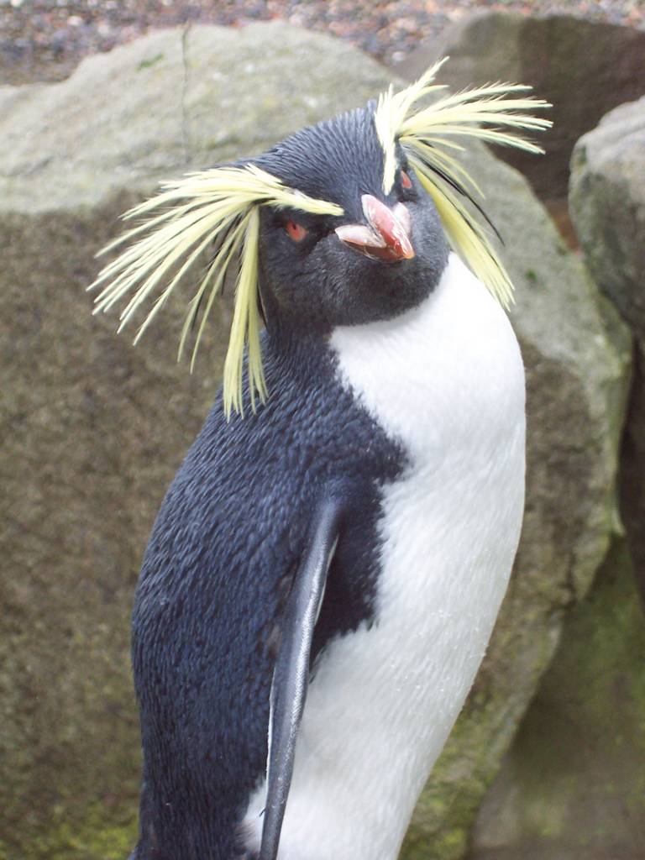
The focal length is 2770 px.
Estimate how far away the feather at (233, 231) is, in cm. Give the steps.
Edge pixels: (330, 201), (227, 417)
True span ≈ 10.3 cm
Apparent span = √((330 - 227)² + (417 - 201)²) = 239 px
Depth = focal length × true span / apparent span = 2770 × 10.3 / 239 = 119.4 cm
